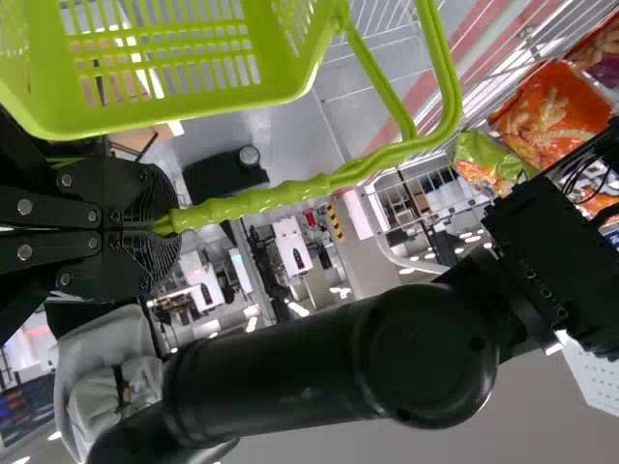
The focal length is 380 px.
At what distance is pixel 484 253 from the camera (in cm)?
24.1

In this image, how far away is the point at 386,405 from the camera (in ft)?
0.649

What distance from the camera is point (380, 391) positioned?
0.199 metres

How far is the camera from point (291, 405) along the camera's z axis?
8.86 inches

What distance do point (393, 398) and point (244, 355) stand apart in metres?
0.097

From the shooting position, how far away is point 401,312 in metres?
0.214

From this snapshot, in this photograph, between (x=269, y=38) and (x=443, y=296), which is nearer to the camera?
(x=443, y=296)

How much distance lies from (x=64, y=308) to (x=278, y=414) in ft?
4.727

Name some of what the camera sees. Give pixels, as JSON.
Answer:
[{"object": "basket handle", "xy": [290, 192]}]

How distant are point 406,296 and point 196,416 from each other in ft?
0.524

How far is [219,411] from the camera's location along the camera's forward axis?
0.802 feet

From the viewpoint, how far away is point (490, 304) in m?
0.225

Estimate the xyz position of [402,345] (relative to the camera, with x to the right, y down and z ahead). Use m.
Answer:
(0.051, 0.064, 0.206)

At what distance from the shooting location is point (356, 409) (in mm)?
210

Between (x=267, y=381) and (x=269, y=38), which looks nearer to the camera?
(x=267, y=381)

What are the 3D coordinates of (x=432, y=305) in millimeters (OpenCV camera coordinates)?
(70, 44, 215)
